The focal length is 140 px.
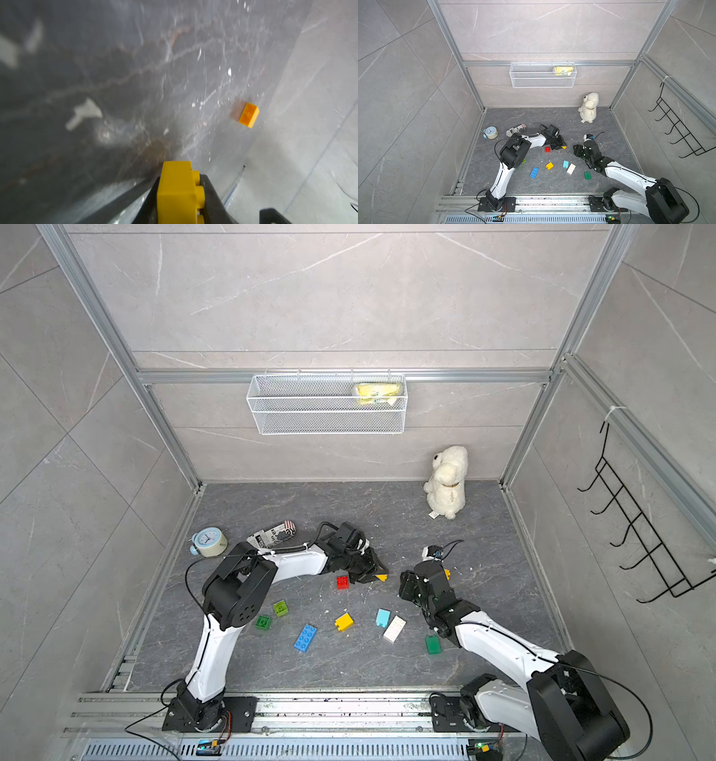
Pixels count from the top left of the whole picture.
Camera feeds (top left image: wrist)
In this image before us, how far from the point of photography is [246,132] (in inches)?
12.03

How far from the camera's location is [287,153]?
0.484 meters

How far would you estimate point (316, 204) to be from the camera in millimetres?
455

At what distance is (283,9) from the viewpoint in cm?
16.6

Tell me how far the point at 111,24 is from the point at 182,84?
0.045 metres

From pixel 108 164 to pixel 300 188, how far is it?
65.3cm

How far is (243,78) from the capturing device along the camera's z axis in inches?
6.04

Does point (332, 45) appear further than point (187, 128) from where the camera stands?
Yes

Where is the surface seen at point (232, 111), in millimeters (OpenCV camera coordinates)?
(66, -1, 168)

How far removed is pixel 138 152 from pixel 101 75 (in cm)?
4.2

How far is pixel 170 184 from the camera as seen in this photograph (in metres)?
0.070

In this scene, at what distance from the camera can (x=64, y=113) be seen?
4.3cm

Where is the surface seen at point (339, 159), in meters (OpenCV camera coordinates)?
(0.470, 0.129, 0.398)

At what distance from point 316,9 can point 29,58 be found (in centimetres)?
59.7

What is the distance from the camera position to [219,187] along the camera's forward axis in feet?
0.994

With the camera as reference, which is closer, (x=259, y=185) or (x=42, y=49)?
(x=42, y=49)

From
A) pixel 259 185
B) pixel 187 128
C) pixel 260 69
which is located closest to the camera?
pixel 187 128

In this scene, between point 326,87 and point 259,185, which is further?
point 259,185

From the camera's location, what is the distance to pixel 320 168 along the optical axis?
16.93 inches

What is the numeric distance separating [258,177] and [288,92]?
0.336 m

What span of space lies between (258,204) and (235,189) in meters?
0.096

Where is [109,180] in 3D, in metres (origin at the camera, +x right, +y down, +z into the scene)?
(-0.033, 0.030, 0.067)

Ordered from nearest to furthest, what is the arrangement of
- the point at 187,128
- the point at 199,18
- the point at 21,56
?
the point at 21,56, the point at 199,18, the point at 187,128
